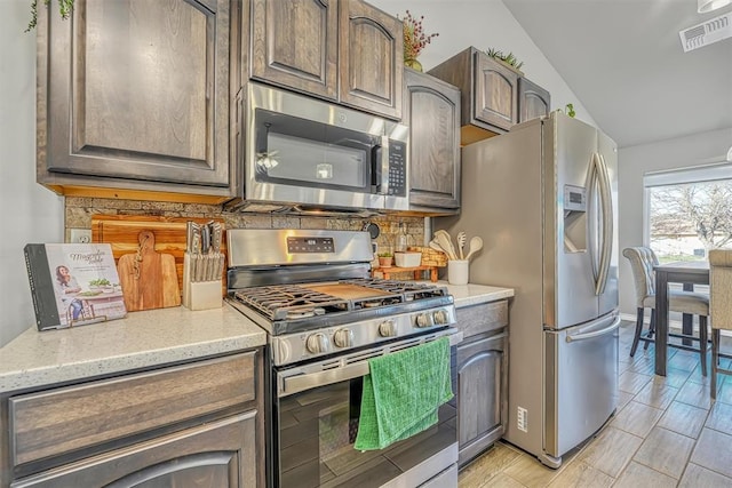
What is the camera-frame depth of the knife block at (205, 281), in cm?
128.7
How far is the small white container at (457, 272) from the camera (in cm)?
203.7
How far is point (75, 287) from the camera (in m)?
1.07
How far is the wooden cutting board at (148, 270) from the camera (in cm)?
130.9
